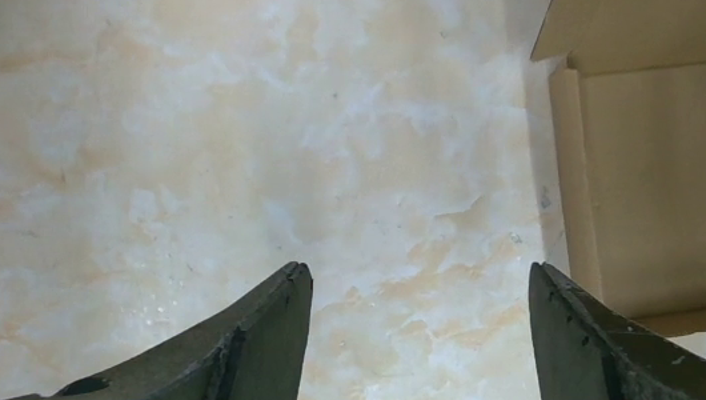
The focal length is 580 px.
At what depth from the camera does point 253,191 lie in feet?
0.959

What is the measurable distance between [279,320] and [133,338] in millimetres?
205

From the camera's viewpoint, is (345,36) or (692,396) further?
(345,36)

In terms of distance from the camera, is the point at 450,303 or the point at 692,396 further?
the point at 450,303

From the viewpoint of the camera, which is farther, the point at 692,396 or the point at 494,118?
the point at 494,118

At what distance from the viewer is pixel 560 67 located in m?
0.284

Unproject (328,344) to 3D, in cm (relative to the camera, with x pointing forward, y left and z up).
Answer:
(29.2, 1.2, -7.3)

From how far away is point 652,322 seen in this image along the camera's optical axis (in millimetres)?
281

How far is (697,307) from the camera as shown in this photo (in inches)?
11.16

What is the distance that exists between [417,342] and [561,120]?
0.436 ft

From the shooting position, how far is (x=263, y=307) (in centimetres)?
11.2

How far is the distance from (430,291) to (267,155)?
10.7cm

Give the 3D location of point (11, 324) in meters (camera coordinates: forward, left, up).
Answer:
(0.296, 0.164, -0.060)

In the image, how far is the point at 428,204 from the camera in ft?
0.951

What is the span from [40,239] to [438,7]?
227 millimetres

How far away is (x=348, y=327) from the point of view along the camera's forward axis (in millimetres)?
291

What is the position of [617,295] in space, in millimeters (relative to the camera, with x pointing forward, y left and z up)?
(285, -138, -50)

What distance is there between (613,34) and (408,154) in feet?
0.363

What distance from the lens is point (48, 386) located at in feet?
0.971

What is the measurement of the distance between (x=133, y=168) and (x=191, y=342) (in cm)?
21.6

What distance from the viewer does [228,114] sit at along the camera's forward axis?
29.3 cm
